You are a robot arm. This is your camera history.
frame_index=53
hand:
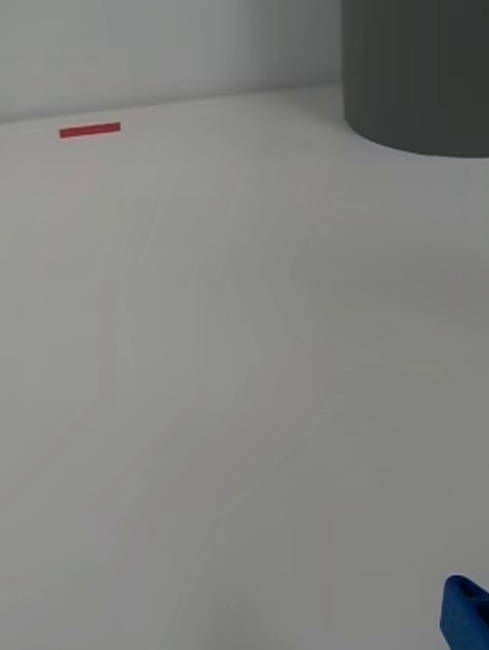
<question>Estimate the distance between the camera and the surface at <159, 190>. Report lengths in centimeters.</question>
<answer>44.3 cm.</answer>
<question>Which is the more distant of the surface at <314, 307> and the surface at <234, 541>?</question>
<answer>The surface at <314, 307>.</answer>
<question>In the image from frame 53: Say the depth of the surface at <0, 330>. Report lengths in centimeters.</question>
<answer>32.3 cm.</answer>
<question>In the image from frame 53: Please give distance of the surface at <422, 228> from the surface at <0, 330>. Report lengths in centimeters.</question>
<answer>22.4 cm.</answer>
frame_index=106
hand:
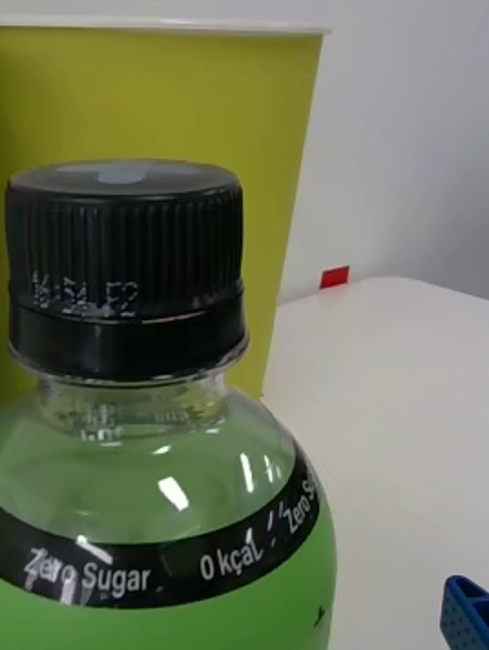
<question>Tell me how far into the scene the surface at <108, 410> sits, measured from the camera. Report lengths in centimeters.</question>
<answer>8.9 cm.</answer>
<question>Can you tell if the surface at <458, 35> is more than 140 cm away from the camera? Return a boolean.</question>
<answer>False</answer>
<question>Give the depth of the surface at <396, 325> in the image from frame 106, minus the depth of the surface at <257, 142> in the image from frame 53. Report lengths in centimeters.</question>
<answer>14.6 cm.</answer>
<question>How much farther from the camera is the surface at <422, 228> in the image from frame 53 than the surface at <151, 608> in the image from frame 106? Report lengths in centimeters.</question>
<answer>31.3 cm.</answer>
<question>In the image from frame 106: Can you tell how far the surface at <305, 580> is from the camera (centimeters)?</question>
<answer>9.3 cm.</answer>
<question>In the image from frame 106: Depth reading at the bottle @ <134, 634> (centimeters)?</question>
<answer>8.1 cm.</answer>
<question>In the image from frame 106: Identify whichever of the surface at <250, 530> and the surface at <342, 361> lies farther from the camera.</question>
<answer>The surface at <342, 361>.</answer>
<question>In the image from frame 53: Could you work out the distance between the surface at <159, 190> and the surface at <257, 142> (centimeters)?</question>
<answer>9.3 cm.</answer>
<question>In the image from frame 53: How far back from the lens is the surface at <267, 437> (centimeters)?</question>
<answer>26.1 cm.</answer>
